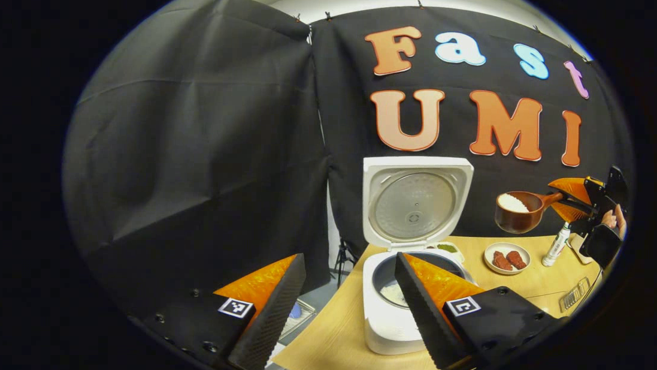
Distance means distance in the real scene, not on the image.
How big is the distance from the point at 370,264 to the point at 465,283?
0.358 metres

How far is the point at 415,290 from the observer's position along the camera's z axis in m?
0.089

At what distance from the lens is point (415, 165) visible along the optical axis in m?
0.333

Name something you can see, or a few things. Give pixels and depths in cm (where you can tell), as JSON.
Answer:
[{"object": "wooden spoon", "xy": [518, 208]}, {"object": "open rice cooker", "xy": [381, 318], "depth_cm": 23.2}]

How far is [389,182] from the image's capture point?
366mm

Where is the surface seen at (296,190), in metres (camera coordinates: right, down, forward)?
(-0.143, 0.031, 0.848)

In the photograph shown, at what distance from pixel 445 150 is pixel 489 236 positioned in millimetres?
510

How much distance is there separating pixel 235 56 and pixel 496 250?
128.8 cm

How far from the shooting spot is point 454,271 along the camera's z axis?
322 mm

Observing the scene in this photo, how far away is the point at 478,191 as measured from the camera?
2.025 feet

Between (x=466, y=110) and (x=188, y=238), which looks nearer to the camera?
(x=188, y=238)

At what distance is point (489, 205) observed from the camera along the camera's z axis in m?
0.598

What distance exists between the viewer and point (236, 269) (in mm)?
569

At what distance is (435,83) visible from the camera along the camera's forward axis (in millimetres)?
599

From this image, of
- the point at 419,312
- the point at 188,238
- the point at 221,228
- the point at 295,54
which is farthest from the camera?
the point at 295,54

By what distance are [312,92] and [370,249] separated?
90.1 cm

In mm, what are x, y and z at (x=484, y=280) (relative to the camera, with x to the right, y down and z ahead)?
(471, 349, 368)

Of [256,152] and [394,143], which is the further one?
[394,143]
